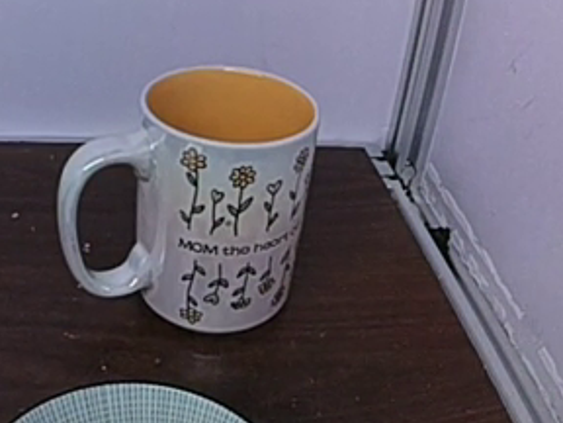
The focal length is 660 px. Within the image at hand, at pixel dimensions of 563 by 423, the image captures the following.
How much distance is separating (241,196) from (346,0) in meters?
0.276

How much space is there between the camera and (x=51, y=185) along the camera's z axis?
0.443 meters

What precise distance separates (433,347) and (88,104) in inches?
12.87

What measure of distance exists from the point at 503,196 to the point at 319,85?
0.180m

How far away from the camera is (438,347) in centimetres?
36.5

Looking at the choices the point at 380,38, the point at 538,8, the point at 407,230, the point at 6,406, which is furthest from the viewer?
the point at 380,38

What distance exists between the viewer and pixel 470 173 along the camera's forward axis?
508 millimetres

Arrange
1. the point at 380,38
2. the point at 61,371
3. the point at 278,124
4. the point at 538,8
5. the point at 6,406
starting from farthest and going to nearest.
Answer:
the point at 380,38 → the point at 538,8 → the point at 278,124 → the point at 61,371 → the point at 6,406

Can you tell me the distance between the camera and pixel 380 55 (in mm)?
542

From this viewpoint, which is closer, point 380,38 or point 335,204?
point 335,204

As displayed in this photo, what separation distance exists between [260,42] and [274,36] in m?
0.012

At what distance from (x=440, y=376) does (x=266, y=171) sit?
15.2 centimetres

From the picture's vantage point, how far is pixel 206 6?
1.605 feet

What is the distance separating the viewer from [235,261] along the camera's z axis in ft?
1.037

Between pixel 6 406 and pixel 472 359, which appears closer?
pixel 6 406

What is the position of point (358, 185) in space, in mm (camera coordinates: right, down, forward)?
(58, -20, 499)

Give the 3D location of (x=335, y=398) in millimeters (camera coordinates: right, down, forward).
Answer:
(28, 94, 326)

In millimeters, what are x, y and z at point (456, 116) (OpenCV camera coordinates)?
(144, -75, 527)

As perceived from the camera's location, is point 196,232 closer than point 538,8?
Yes

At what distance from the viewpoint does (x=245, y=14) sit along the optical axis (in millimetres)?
499

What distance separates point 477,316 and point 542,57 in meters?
0.185

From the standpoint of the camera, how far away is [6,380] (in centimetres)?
30.0

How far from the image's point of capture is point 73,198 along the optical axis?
0.290 metres
